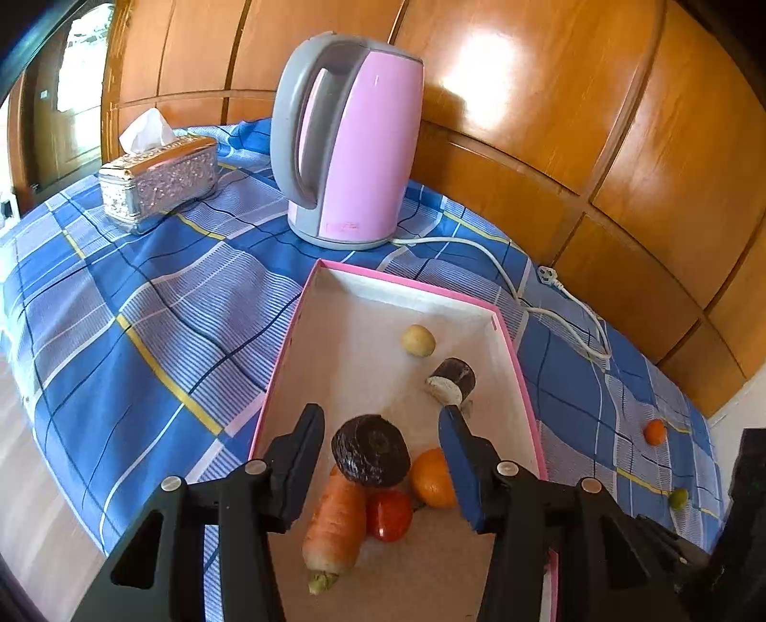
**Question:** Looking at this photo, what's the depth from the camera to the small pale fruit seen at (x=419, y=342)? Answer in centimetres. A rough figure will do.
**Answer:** 24

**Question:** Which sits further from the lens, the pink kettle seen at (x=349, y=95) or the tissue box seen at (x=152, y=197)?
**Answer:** tissue box

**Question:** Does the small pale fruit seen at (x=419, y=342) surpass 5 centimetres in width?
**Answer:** no

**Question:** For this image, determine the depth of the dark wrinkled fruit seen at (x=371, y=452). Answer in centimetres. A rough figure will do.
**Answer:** 14

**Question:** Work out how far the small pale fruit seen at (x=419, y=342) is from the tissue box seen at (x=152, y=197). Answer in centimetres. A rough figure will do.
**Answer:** 38

